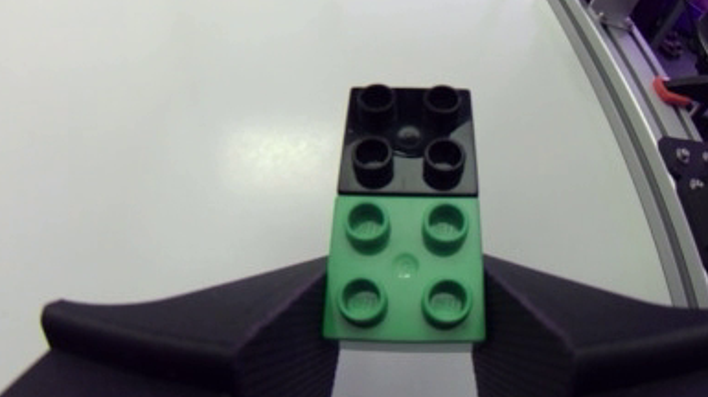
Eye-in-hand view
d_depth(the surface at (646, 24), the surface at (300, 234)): 128 centimeters
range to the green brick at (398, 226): 9 centimeters
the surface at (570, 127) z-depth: 31 centimeters
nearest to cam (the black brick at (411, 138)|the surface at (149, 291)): the black brick at (411, 138)
